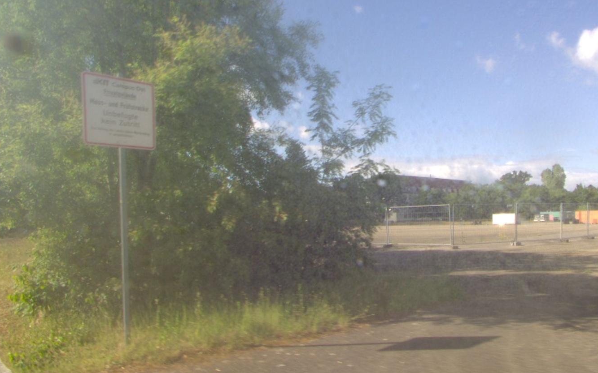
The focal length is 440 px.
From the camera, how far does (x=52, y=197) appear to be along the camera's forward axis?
255 inches

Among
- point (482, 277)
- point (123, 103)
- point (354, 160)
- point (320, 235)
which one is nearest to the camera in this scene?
point (123, 103)

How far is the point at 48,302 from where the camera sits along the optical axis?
251 inches

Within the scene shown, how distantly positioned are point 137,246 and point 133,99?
214 centimetres

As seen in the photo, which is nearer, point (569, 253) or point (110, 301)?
point (110, 301)

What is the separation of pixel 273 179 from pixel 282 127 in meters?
0.97

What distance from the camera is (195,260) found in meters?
7.51

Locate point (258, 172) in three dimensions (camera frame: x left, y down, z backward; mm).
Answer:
(766, -246, -8653)

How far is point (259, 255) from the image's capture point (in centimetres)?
786

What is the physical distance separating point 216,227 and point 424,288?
3864 millimetres

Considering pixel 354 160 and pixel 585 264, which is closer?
pixel 354 160

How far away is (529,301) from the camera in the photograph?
7241 mm

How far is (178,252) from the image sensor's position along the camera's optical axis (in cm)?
637

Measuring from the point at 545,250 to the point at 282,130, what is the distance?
14987 mm

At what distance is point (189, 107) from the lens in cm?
613

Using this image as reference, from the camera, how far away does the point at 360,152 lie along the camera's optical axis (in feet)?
31.7

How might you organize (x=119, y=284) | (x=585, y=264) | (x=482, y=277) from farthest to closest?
(x=585, y=264) > (x=482, y=277) > (x=119, y=284)

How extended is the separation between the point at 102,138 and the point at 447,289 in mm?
5984

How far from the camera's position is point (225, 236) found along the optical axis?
6470mm

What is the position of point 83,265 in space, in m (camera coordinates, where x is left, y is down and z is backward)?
(3.21, 1.16, -6.94)

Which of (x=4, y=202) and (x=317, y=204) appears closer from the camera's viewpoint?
(x=4, y=202)

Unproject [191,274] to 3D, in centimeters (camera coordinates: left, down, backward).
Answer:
(163, 130, -690)

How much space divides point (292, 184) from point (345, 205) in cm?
102
